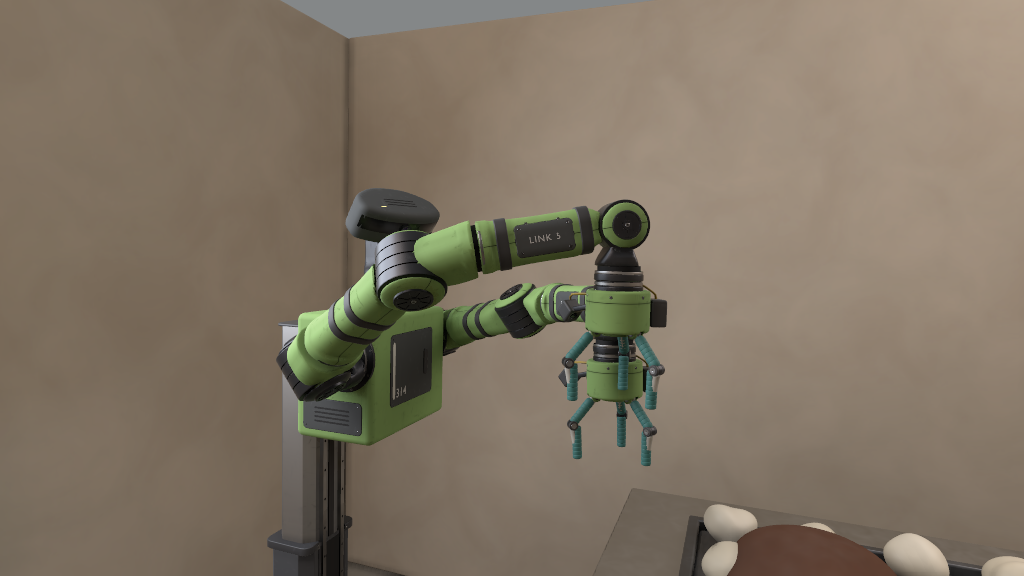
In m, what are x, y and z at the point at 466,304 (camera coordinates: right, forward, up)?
(-0.191, 2.476, -0.069)

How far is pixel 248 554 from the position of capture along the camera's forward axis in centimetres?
220.6

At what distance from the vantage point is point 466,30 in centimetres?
241.5

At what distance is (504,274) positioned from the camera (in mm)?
2409

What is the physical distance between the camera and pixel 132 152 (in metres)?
1.714

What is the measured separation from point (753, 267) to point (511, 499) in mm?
1329

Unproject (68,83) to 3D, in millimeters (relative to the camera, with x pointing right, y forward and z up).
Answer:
(-1160, 1543, 535)

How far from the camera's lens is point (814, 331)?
2.016 m

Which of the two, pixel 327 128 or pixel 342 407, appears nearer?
pixel 342 407

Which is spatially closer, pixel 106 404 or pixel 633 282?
pixel 633 282

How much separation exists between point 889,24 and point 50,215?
2.517 m

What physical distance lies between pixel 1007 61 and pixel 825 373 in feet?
3.590

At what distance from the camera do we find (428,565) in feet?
8.548

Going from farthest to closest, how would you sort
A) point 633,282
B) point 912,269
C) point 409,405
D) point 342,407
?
point 912,269 → point 409,405 → point 342,407 → point 633,282

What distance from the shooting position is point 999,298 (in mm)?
1828

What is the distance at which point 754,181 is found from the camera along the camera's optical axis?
2059mm

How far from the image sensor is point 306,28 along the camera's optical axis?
2.368 m

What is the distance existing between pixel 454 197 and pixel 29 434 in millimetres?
1575

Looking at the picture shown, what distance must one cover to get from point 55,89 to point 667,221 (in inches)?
74.09

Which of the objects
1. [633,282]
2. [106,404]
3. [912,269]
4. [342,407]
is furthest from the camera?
[912,269]

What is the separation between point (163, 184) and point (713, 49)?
6.161ft

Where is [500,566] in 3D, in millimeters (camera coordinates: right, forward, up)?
(-48, 2481, -1171)
